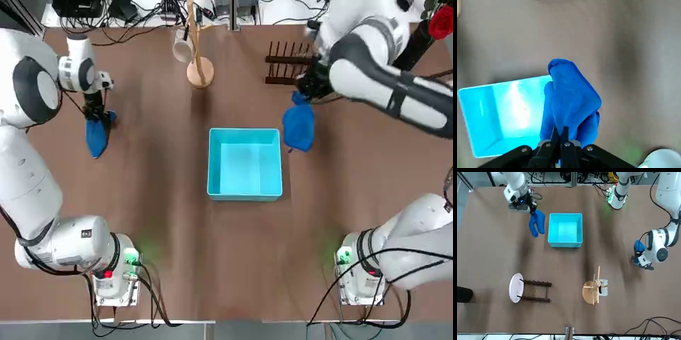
(1) For this image, determine the depth of the box at [499, 112]. Give it in cm. Answer in a sentence.
Solution: I'd say 52.8 cm.
(2) how far away is the box at [499, 112] from the point at [469, 44]
Give it in cm. Tell me briefly.
Solution: Approximately 28.1 cm.
(3) From the camera, how far is the point at [574, 132]? Give it in cm. Tell me briefly.
Solution: Roughly 15.0 cm.
(4) Compute the depth of the point at [650, 161] in camera coordinates. Give it in cm. Tell me briefly.
Solution: Approximately 50.3 cm.
(5) Can you tell how far the point at [457, 100] is from the camera? Give it in cm. Tell me briefly.
Solution: About 53.0 cm from the camera.
